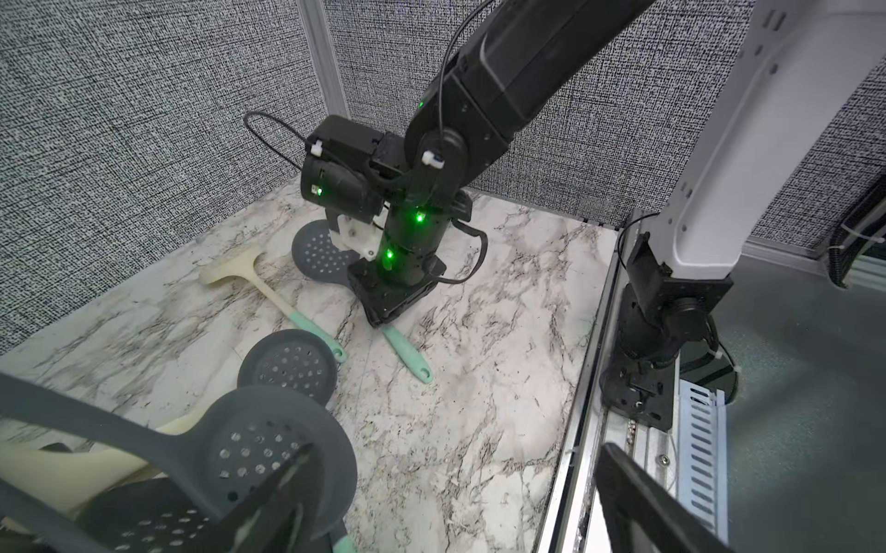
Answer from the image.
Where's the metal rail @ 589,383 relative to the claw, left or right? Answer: right
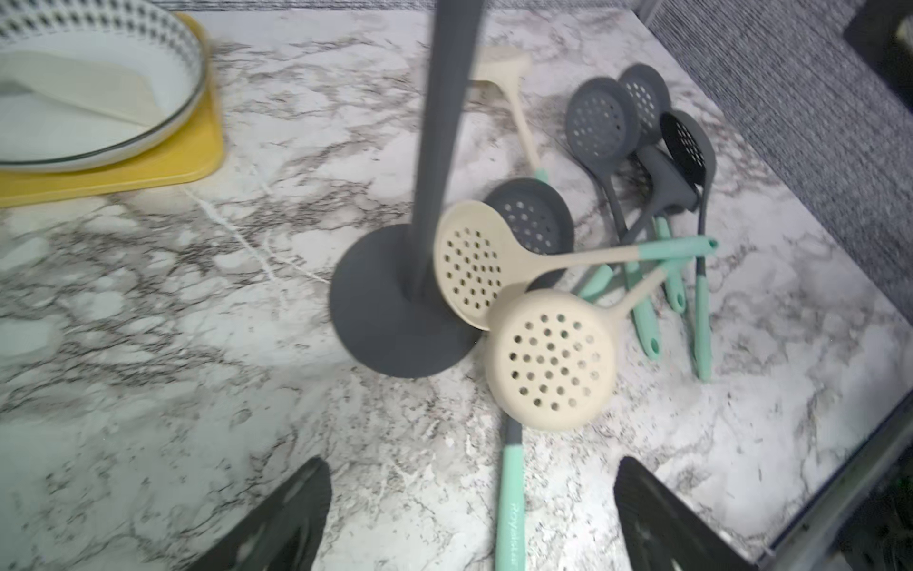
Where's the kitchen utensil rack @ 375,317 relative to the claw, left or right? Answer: left
